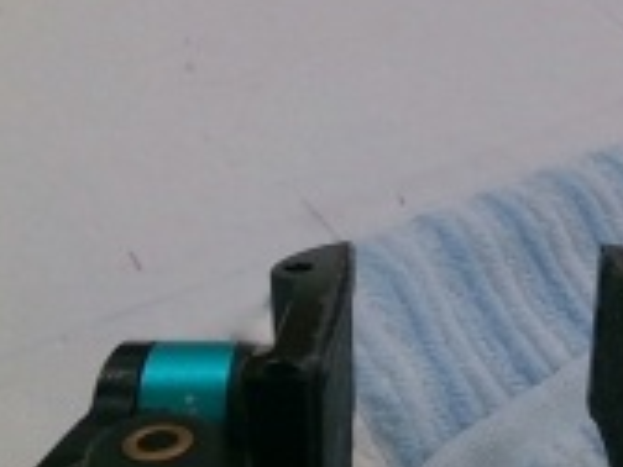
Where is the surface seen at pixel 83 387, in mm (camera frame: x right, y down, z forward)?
(-42, 29, 153)

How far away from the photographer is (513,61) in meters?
0.25

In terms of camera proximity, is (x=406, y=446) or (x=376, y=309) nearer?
(x=406, y=446)

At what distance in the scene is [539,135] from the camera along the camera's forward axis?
22.5 centimetres

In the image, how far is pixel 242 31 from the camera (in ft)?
0.79

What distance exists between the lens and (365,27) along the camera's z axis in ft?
0.82

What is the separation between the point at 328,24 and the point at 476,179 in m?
0.07

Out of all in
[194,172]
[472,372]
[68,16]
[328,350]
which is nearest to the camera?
[328,350]

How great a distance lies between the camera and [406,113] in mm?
223

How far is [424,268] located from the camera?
0.18 m

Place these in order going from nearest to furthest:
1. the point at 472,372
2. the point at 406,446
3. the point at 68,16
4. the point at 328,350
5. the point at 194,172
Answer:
the point at 328,350
the point at 406,446
the point at 472,372
the point at 194,172
the point at 68,16

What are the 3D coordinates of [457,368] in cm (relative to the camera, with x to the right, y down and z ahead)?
(3.0, 2.8, 16.1)

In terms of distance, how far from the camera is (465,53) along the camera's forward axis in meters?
0.25

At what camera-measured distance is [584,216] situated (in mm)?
192

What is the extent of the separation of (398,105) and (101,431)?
0.548 ft

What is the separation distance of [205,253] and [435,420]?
0.06 meters

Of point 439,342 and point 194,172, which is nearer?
point 439,342

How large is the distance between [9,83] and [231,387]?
157 millimetres

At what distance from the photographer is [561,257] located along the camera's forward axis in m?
0.18

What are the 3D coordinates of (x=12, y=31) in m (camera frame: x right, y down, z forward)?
(-0.079, -0.054, 0.227)

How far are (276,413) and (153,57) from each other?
0.555 ft
